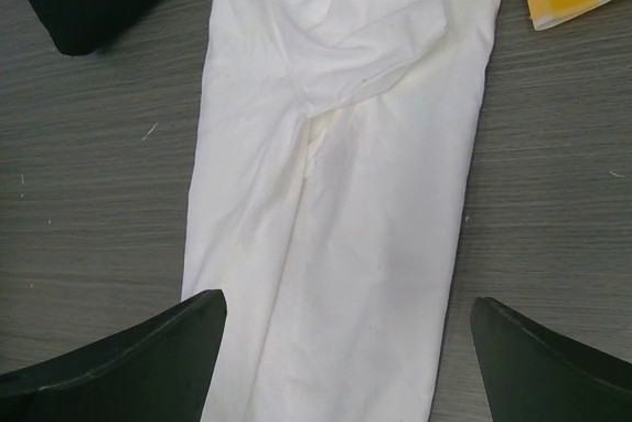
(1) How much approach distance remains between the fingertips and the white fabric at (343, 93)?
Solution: about 21.0 cm
